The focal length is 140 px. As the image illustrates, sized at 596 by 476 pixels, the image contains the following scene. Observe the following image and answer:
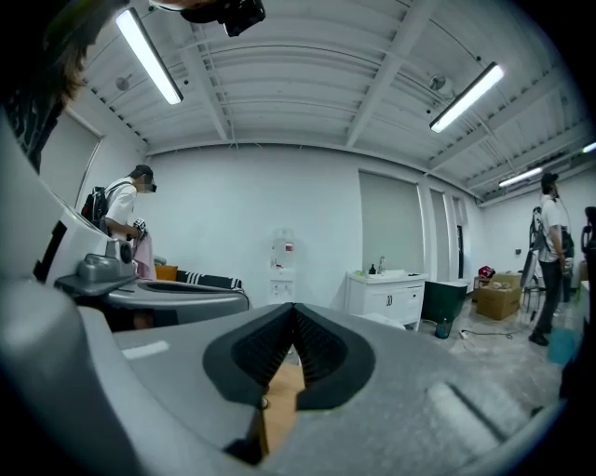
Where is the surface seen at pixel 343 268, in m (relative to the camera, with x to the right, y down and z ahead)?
(0.658, 0.437, 1.795)

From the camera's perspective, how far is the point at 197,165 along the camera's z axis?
1875 millimetres

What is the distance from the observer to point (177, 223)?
1.75 m

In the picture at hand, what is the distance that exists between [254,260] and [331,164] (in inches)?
71.44

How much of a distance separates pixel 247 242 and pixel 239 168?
1.11m

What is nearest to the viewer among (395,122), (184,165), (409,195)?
(395,122)

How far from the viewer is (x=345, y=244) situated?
1.84m

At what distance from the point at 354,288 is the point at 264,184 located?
5.904 feet

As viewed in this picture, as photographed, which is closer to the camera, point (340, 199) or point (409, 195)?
point (340, 199)

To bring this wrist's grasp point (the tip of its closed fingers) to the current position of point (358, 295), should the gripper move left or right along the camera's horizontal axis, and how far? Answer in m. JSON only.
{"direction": "right", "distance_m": 0.737}

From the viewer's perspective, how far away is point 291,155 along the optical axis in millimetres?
1963

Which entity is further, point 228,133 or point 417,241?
point 417,241

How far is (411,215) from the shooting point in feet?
6.86

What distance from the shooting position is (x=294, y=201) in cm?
187.3

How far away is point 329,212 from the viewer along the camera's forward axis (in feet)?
6.17

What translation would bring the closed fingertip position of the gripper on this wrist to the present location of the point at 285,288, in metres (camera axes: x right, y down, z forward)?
(-0.084, 0.510, 1.325)

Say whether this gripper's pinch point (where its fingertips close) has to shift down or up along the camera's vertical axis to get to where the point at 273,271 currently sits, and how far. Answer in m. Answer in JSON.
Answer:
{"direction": "down", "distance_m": 0.325}

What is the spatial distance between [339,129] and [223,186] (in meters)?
1.89

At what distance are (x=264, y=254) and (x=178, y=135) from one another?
8.397 ft

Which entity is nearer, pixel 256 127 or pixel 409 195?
pixel 256 127

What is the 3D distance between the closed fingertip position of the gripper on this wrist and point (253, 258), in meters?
1.74

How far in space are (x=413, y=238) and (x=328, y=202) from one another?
170.2 cm

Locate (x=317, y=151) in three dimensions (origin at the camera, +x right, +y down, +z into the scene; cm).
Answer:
(36.4, -133.7, 200.3)

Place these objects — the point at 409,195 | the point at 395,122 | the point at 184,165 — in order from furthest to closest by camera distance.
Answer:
the point at 409,195 > the point at 184,165 > the point at 395,122

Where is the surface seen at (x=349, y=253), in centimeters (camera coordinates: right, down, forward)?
(75.8, 24.1, 182.7)

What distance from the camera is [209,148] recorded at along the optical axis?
1920 mm

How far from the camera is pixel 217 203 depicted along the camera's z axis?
1818mm
